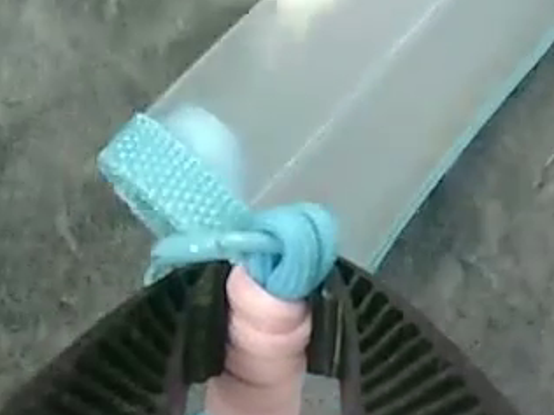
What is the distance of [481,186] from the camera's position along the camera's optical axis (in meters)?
0.269

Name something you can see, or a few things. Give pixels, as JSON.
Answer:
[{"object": "blue cord", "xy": [279, 242]}]

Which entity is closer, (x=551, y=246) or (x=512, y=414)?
(x=512, y=414)

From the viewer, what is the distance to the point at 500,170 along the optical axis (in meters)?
0.270

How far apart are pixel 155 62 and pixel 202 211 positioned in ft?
0.442

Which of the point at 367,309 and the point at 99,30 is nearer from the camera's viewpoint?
the point at 367,309

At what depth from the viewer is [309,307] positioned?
0.126m

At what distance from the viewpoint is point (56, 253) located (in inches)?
9.95

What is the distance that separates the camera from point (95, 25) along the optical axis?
256mm

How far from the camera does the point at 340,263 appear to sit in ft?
0.426

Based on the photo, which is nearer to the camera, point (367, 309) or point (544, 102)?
point (367, 309)

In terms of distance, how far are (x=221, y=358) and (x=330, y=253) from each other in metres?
0.023

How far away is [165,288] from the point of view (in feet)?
0.386

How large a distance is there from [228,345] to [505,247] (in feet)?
0.551

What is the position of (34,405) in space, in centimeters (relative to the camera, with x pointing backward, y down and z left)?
(-9.4, 2.2, 2.8)

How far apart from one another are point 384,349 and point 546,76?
19.5 cm

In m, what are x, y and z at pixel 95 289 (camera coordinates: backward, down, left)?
(-0.254, 0.026, 0.057)

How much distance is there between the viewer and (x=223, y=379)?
0.130m
